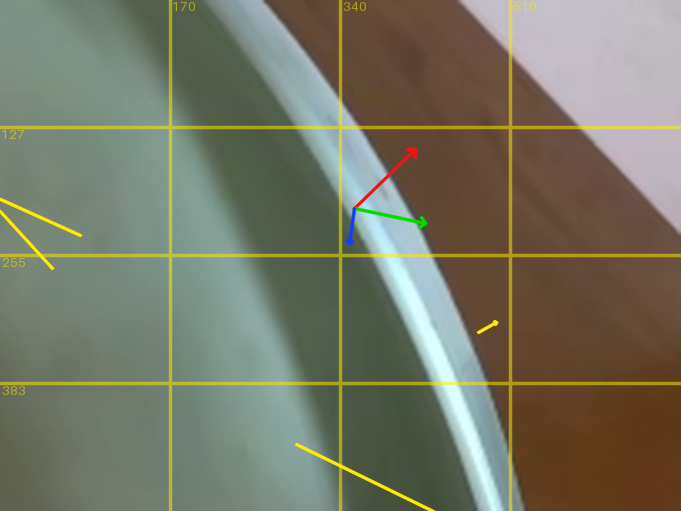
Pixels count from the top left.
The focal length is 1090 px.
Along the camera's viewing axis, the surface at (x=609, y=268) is 73.1 cm out.
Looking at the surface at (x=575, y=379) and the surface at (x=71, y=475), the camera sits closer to the surface at (x=71, y=475).
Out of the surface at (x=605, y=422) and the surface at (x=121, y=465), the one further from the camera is the surface at (x=605, y=422).
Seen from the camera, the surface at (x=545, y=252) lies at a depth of 67.7 cm.
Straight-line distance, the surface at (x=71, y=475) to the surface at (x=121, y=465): 0.8 cm.
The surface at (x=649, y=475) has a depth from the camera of 68.1 cm.
